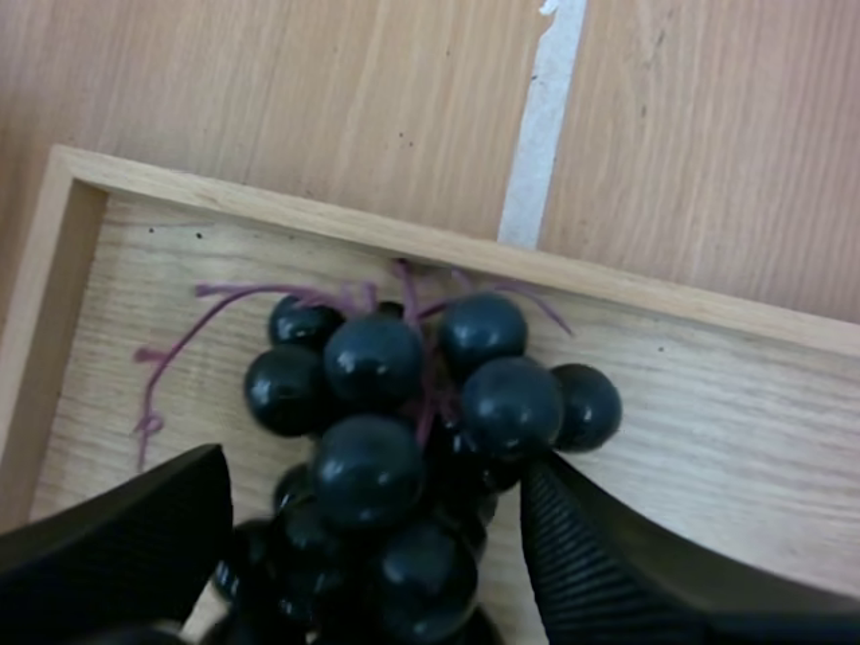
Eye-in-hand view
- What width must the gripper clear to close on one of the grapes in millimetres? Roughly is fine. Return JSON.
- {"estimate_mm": 19}
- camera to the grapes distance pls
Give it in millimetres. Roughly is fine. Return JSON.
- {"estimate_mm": 94}
